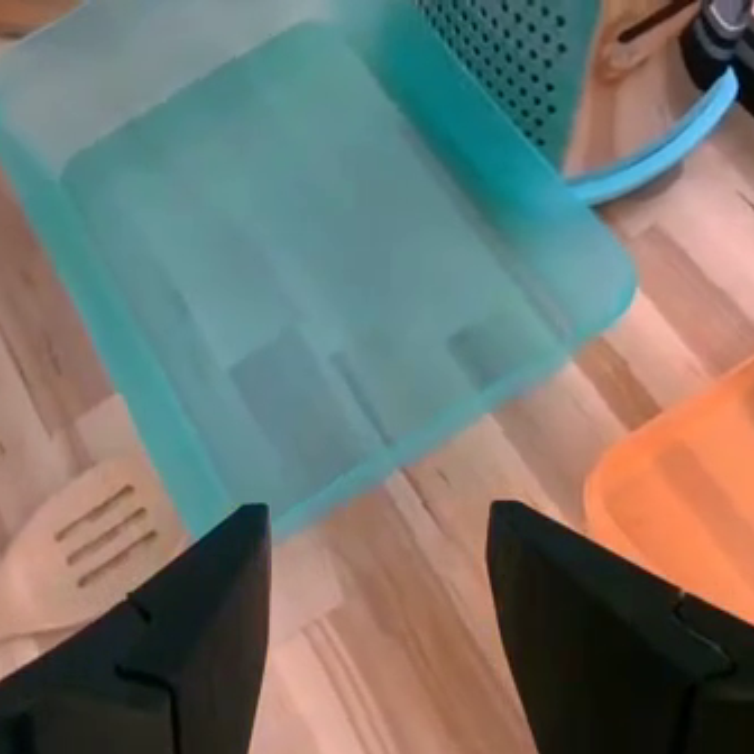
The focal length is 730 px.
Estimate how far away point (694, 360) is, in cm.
31.5
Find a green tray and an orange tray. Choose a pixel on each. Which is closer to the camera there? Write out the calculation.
Green tray: at (288, 295), depth ≈ 35.0 cm
Orange tray: at (712, 481), depth ≈ 29.8 cm
Comparison: 29.8 < 35.0
Closer: orange tray
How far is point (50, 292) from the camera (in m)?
0.37
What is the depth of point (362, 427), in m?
0.33
